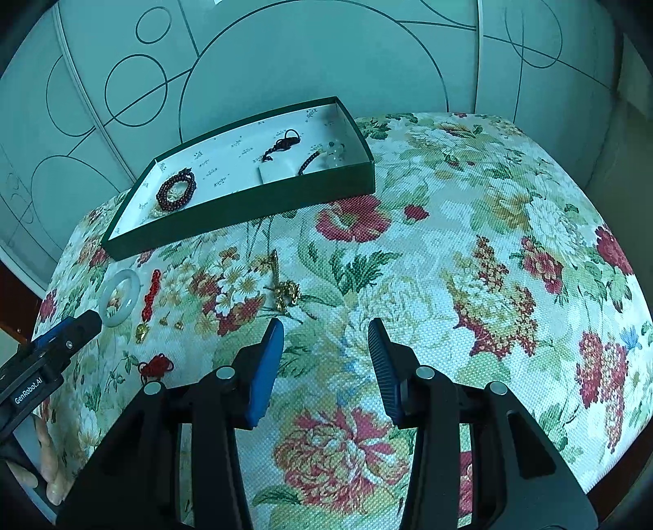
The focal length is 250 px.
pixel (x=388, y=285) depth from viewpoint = 16.8 cm
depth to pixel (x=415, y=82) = 32.5 cm
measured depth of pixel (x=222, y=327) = 17.0 cm
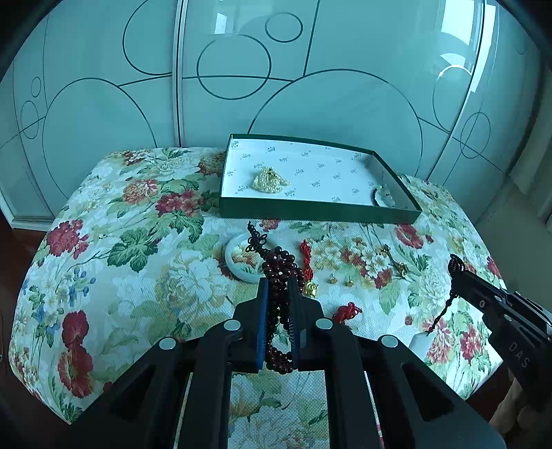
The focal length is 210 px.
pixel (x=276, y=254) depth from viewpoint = 14.0 cm
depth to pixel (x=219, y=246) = 24.4 cm
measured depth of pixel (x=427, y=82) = 32.2 cm
